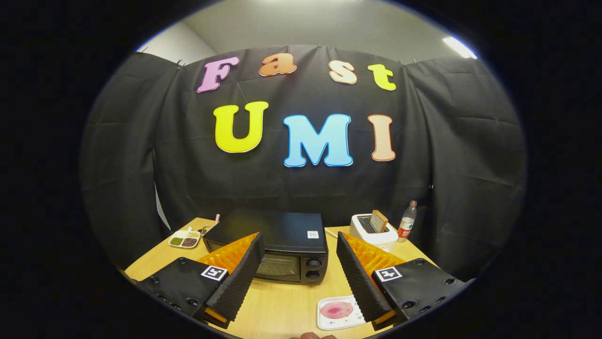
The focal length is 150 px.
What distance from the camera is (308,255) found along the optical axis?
0.31m

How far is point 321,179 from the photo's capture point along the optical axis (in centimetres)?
81.4

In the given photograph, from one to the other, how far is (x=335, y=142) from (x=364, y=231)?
1.787ft

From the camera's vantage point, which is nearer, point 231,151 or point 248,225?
point 248,225

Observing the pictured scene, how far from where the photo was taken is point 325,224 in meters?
0.84

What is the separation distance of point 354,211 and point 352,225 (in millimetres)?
333

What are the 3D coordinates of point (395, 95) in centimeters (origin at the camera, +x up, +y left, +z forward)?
(63.3, -62.4, 79.4)

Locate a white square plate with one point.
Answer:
[340,312]

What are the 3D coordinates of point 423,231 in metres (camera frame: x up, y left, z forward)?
(-0.410, -0.757, 0.699)

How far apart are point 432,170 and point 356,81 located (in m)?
0.80

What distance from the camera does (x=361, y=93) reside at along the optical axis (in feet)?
2.58

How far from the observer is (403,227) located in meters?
0.53

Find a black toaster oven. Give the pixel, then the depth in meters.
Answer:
[277, 245], 0.333 meters

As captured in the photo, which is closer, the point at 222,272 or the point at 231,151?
the point at 222,272

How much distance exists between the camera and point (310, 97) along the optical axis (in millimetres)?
769

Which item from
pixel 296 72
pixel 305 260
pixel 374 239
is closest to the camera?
pixel 305 260

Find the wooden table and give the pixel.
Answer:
(291, 301)

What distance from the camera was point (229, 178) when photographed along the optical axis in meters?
0.78

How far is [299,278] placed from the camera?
34.1 centimetres

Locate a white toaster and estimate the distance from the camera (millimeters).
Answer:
(372, 231), 434 millimeters

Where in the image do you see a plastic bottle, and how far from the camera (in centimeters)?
(407, 221), 51.7 centimeters

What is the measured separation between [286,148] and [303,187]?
251 millimetres
